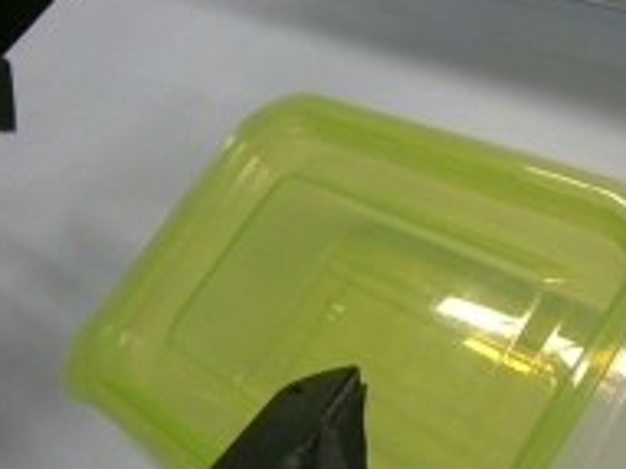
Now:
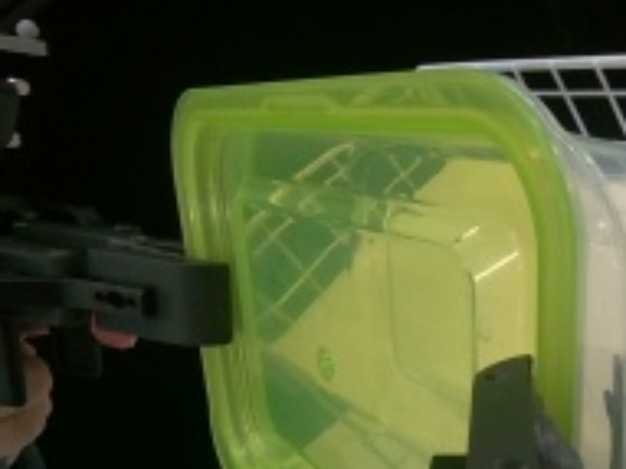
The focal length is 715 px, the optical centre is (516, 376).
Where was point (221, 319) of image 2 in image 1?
moved
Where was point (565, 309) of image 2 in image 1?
moved
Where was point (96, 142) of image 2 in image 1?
out of view
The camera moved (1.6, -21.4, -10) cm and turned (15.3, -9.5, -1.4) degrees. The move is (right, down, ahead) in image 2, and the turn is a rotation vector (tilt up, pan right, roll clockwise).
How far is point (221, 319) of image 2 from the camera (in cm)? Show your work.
Same point in image 1: it moved, so can't triangulate
Depth by eye ≈ 22.2 cm
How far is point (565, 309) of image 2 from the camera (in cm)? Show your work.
Same point in image 1: it moved, so can't triangulate
Depth by eye ≈ 9.2 cm
